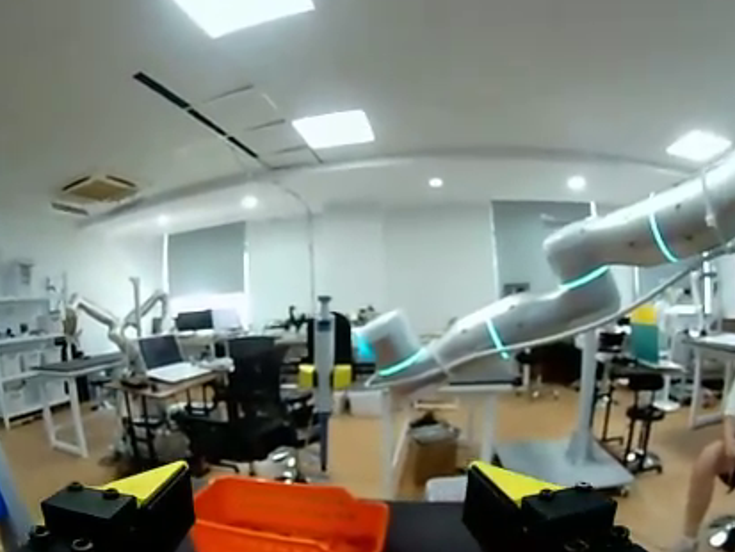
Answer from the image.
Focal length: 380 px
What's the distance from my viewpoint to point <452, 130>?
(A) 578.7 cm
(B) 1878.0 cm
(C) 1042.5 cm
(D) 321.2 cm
(D)
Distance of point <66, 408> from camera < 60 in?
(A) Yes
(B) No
(B)
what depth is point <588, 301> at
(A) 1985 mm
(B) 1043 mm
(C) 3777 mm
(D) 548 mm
(D)
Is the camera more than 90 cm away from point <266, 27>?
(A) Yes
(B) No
(A)
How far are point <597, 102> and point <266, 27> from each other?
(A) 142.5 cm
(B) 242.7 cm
(B)
